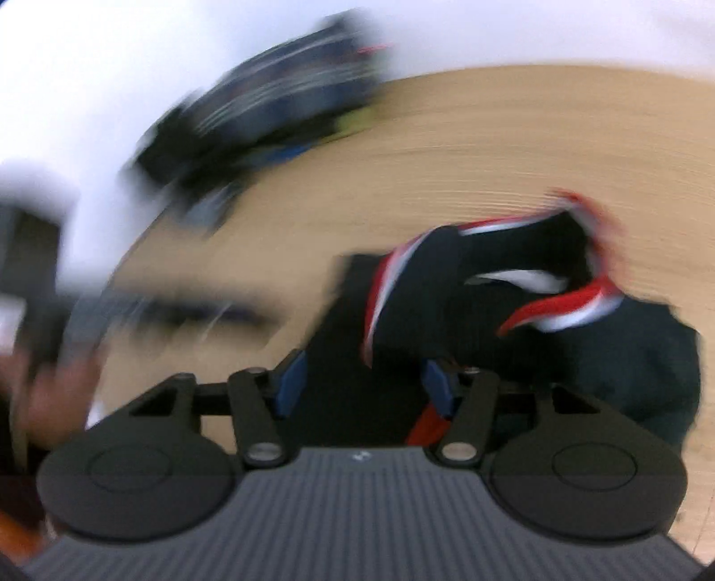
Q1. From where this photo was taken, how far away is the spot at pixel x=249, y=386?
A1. 3.5 inches.

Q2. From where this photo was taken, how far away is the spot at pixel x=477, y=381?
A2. 3.7 inches.

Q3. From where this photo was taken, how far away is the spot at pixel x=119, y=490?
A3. 1.6 inches.

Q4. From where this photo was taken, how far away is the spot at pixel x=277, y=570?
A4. 1.3 inches.

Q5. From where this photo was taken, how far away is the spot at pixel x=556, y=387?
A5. 3.3 inches.

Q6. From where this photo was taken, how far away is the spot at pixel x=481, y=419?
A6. 2.8 inches.

